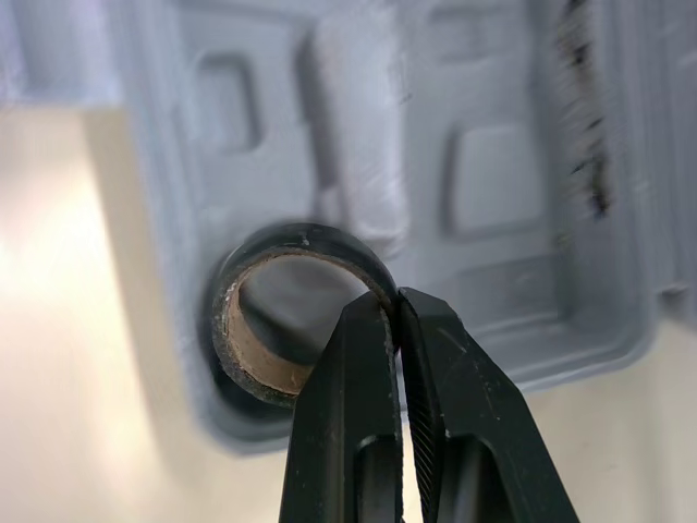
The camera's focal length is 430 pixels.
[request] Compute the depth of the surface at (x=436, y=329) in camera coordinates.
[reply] About 7.6 cm.
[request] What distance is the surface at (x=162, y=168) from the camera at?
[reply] About 8.6 cm.
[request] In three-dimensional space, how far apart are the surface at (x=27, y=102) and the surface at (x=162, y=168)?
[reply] About 3.2 cm.
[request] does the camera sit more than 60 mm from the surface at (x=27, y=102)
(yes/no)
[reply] Yes.
